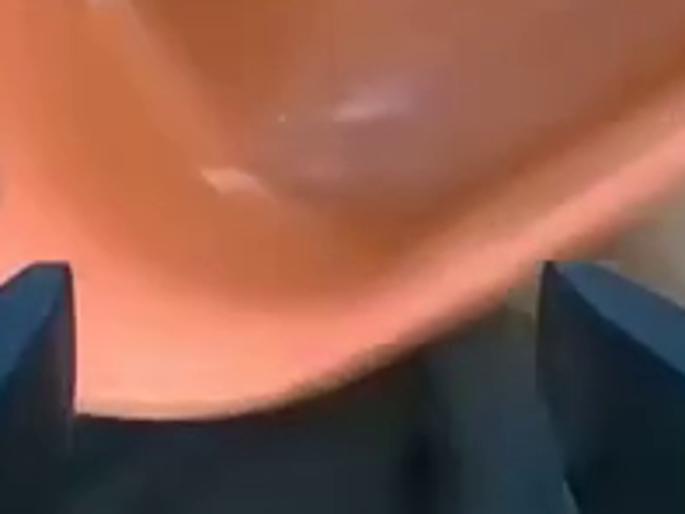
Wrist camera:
The surface at (627, 303) is how far from the surface at (672, 404)?
1.4 centimetres
The surface at (137, 137) is how far from the surface at (217, 217)?
2.6 centimetres
The surface at (443, 213) is how far from the surface at (373, 154)?
2.1 centimetres
Which would the camera see as farther away: the surface at (631, 449) or the surface at (217, 217)?
The surface at (217, 217)
Is the surface at (443, 213) set back farther from the camera than the surface at (627, 303)? Return a boolean.
True
